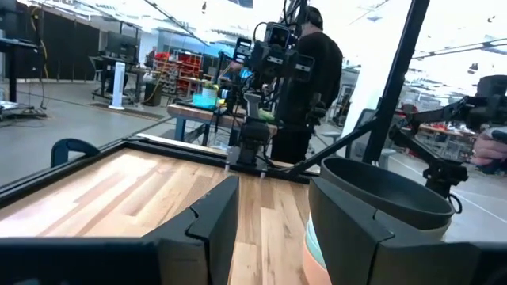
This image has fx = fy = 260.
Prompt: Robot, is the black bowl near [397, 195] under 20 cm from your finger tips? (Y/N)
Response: N

